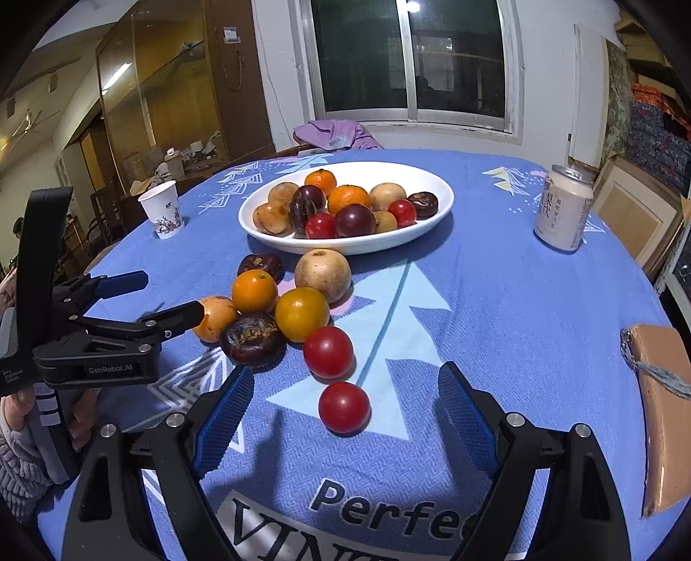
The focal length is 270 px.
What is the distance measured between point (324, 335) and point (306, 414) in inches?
1.92

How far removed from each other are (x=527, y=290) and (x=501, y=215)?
0.149 meters

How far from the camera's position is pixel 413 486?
10.5 cm

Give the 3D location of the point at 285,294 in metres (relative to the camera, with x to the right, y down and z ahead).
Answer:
(-0.042, 0.000, 0.177)

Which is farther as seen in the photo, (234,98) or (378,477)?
(234,98)

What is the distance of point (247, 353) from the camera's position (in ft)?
0.528

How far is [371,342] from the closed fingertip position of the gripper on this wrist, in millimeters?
53

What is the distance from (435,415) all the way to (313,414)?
0.071m

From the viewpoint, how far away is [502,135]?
1010 mm

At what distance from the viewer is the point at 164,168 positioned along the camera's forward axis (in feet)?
3.530

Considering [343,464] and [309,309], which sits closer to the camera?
[343,464]

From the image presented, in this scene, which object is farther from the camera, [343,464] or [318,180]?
[318,180]

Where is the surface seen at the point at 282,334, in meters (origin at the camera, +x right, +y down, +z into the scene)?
(-0.045, 0.028, 0.179)

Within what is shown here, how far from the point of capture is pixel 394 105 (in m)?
1.195

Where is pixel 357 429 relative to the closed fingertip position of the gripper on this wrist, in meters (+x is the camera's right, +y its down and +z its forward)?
(0.005, 0.038, 0.005)

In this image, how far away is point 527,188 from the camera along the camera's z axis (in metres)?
0.363

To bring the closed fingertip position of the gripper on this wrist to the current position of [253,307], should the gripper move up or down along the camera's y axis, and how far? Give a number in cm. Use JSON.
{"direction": "up", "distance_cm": 2.7}

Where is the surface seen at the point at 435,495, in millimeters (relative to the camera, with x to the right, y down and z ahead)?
(44, 100, 99)

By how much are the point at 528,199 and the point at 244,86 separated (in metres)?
1.405

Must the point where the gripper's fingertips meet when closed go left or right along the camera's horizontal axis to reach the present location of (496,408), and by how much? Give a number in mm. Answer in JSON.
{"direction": "right", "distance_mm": 50}

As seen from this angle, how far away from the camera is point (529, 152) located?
38.99 inches

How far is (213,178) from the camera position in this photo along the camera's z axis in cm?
60.7

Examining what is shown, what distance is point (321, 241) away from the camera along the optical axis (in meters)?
0.211

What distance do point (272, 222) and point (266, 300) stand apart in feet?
0.357

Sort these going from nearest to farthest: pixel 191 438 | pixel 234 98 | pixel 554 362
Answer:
pixel 191 438, pixel 554 362, pixel 234 98

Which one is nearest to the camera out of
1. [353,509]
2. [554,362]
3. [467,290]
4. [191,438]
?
[191,438]

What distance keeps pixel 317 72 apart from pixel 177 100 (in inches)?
33.31
